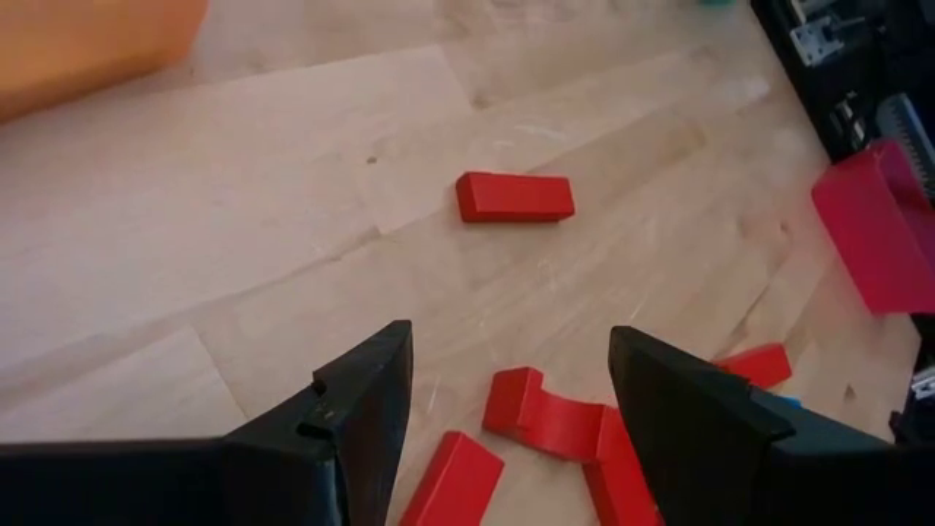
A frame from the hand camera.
<question>how much further does the gripper need to advance to be level with the long red block at [761, 364]
Roughly is fine.</question>
<answer>22 centimeters</answer>
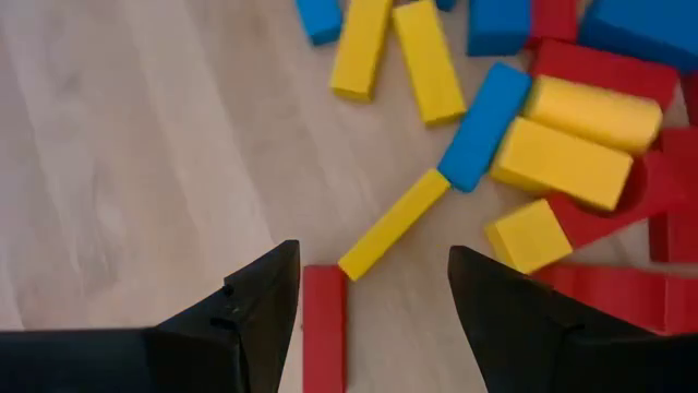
<question>how much further does the gripper need to advance to be level with the small yellow block at [612, 118]
Roughly is fine.</question>
<answer>9 centimeters</answer>
